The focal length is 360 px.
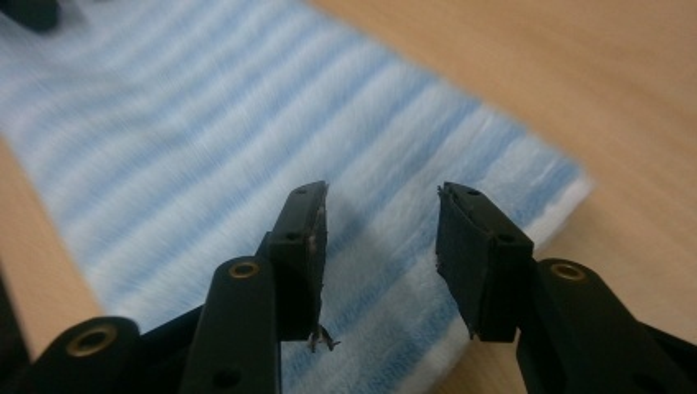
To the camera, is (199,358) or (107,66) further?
(107,66)

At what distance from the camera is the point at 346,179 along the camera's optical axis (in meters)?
0.131

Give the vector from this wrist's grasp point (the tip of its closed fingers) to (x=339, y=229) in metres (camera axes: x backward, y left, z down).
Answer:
(-0.001, 0.011, 0.002)

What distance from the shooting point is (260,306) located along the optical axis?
2.41 inches

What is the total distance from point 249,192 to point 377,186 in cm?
5.5

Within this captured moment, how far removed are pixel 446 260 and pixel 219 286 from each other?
0.057 m

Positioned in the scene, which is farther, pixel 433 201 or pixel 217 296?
pixel 433 201

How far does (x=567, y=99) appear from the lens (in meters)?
0.147

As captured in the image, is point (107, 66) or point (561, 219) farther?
point (107, 66)

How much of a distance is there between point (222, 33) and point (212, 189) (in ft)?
0.303

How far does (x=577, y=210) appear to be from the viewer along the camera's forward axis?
127 millimetres

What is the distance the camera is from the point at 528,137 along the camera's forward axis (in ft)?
0.452

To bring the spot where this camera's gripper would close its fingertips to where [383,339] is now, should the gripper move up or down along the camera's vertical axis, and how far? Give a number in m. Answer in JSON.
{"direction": "down", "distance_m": 0.028}

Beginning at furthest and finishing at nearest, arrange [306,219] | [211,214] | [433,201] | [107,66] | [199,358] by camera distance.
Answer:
[107,66]
[211,214]
[433,201]
[306,219]
[199,358]

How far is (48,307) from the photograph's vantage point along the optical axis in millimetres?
133

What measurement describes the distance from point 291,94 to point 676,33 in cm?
17.2

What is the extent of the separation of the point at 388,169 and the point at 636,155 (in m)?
0.096

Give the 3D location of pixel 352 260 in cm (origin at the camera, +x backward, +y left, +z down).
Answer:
(-10.5, -0.2, 1.8)

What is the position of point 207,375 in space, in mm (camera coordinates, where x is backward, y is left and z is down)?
(-49, 19, 24)

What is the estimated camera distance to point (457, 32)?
0.556 feet

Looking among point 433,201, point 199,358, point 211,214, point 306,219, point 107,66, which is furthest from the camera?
point 107,66

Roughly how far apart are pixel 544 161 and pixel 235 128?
5.04 inches

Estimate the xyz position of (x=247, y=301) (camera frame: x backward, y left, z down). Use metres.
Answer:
(-0.063, 0.017, 0.018)

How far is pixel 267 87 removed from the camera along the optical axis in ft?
0.549

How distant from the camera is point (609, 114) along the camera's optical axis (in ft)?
0.468

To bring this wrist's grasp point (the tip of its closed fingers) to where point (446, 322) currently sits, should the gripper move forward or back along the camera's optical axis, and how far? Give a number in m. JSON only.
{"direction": "back", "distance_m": 0.020}

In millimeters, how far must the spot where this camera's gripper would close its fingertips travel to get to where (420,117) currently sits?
59
